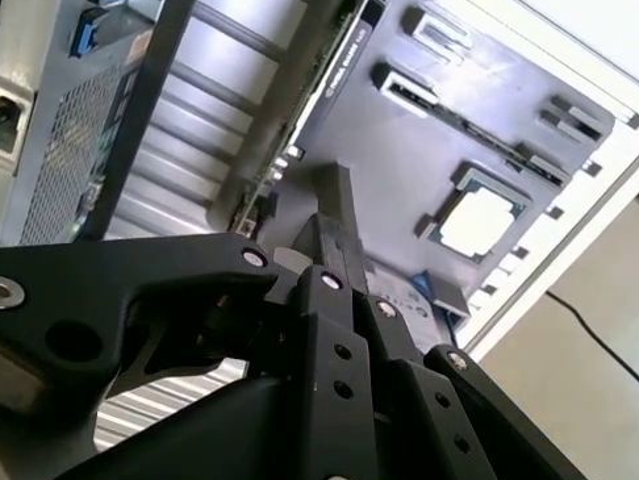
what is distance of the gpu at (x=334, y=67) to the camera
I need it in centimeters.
Somewhere near 26.4 centimeters.
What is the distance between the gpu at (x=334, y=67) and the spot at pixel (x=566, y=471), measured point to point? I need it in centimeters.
About 21.7 centimeters apart.
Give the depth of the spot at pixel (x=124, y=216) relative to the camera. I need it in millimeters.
Its depth is about 390 millimeters.
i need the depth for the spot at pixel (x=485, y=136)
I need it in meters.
Close to 0.354 meters.
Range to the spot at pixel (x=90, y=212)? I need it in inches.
Roughly 14.0 inches.
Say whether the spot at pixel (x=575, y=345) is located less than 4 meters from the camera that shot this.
Yes
